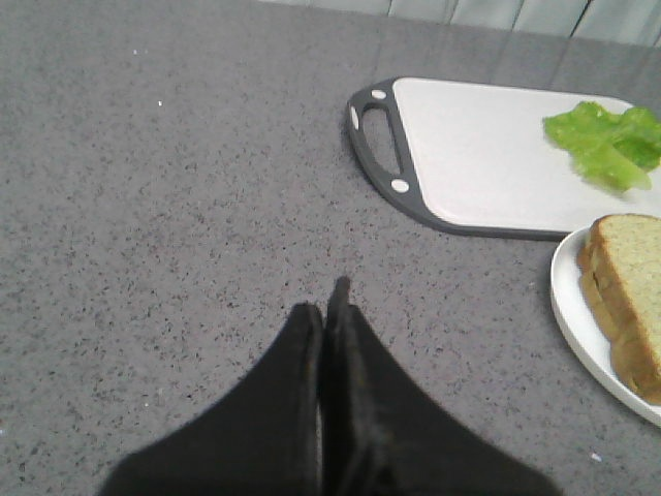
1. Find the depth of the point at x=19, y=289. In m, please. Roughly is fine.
0.31 m
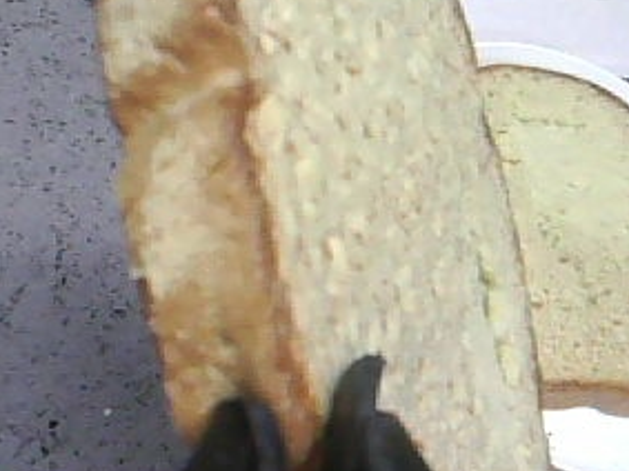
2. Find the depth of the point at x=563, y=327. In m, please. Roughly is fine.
0.37 m
